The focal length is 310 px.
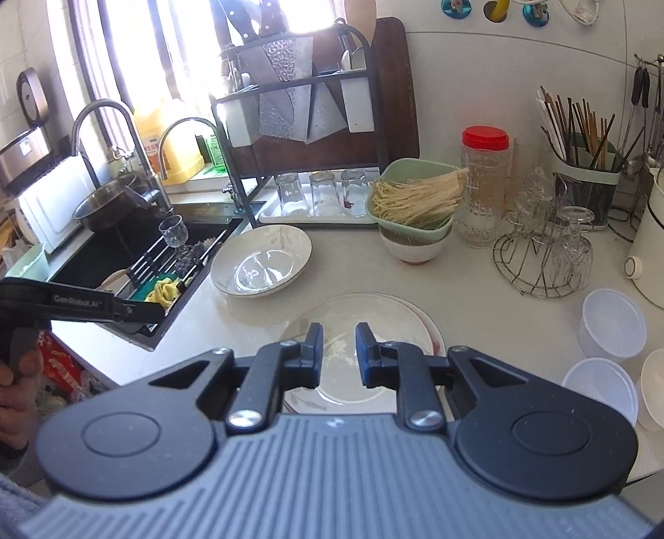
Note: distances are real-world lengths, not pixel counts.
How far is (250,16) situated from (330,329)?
48.7cm

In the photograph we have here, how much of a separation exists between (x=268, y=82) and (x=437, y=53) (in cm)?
31.4

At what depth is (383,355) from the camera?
0.317 feet

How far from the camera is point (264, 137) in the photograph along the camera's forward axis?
576mm

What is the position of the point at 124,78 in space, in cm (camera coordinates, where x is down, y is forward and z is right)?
(-63.8, 77.6, -76.6)

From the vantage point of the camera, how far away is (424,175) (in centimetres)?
46.2

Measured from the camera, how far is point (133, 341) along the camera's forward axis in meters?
0.437

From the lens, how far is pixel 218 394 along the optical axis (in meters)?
0.070

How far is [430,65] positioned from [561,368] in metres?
0.545

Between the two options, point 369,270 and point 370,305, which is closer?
point 370,305

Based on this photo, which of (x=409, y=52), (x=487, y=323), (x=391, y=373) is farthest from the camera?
(x=409, y=52)

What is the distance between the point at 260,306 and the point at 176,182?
2.019 feet

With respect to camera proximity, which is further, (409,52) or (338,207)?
(338,207)

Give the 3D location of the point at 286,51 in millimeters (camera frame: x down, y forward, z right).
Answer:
(-314, 395, -76)

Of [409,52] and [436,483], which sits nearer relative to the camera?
[436,483]

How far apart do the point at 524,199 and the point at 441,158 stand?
0.220 m

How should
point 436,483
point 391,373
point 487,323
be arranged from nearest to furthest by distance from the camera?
point 436,483, point 391,373, point 487,323

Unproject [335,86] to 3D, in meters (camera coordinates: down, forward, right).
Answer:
(-0.265, 0.432, -0.001)

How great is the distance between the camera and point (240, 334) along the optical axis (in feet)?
1.399

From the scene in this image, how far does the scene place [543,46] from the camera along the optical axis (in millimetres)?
373

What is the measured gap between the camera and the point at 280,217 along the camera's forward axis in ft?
2.040

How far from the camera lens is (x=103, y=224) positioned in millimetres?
801

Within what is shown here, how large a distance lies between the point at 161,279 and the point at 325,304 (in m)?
0.519
